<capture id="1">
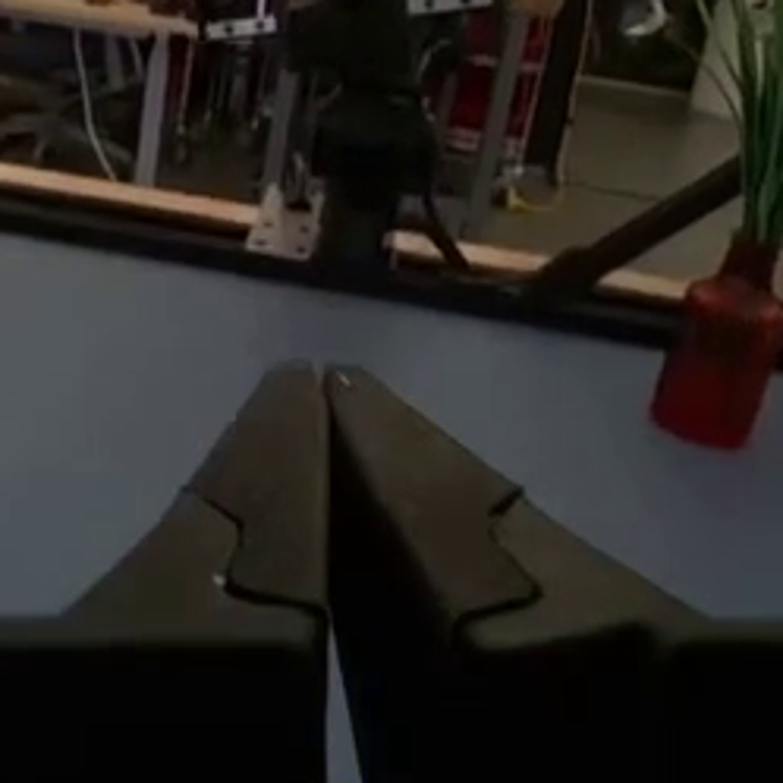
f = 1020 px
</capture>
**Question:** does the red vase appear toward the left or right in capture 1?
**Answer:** right

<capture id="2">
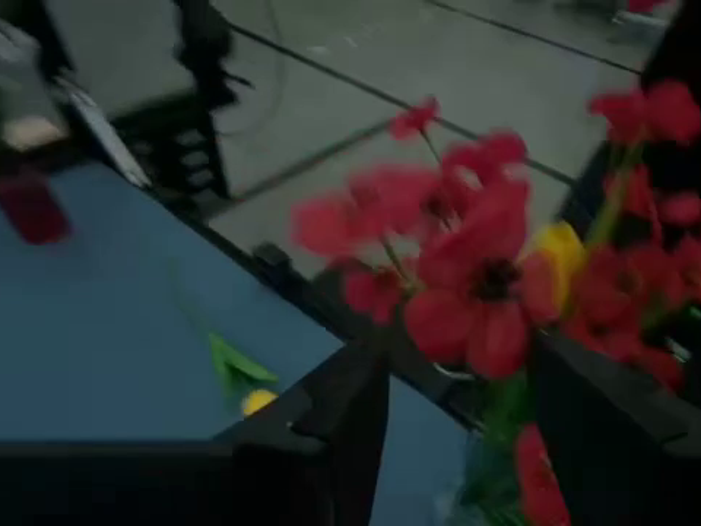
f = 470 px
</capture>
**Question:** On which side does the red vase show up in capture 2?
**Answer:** left

